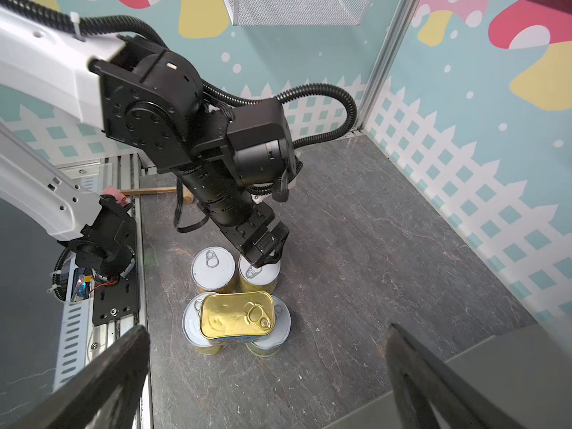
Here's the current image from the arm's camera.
If you measured from the camera, would the spot at column 391, row 363 or the gold tin at pixel column 236, row 315 be closer? the spot at column 391, row 363
Next: the spot at column 358, row 157 or the spot at column 279, row 16, which is closer to the camera? the spot at column 279, row 16
How far apart are the gold tin at pixel column 236, row 315 and the spot at column 285, row 290 in real space, point to point? 6.3 inches
How far back from the spot at column 104, row 27 is the spot at column 285, row 290 along the optical axis? 12.2 inches
Give me the range from the camera to the spot at column 449, row 340. 18.5 inches
Determine the distance from the spot at column 449, row 340 to the spot at column 104, row 27. 24.8 inches
